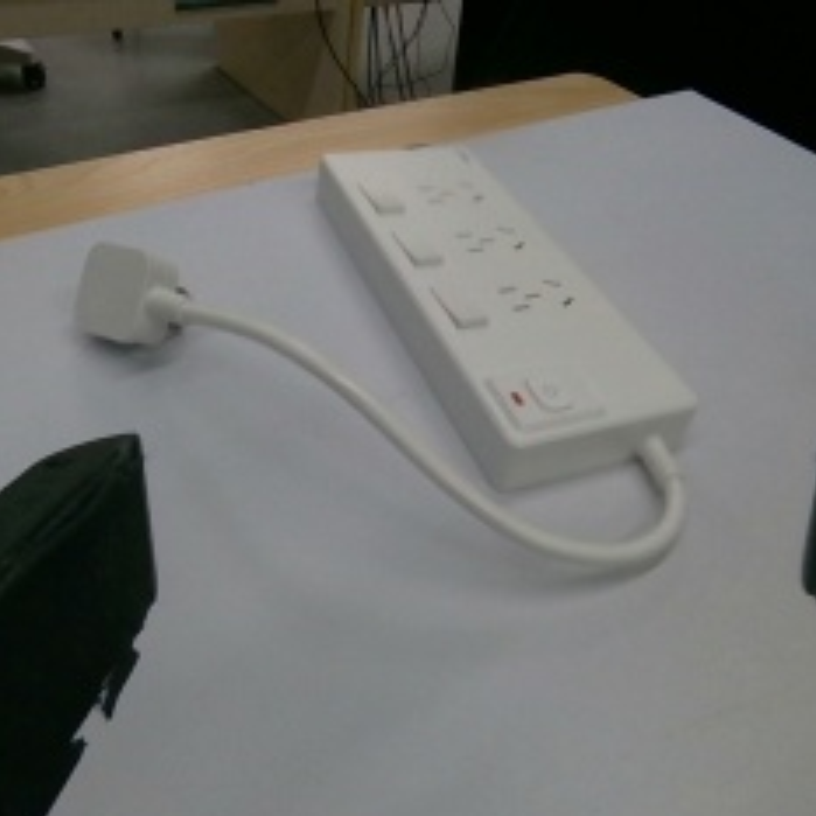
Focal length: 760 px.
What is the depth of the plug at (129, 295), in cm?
29.1
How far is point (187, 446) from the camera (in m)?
0.275
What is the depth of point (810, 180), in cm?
51.6
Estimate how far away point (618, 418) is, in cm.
27.8
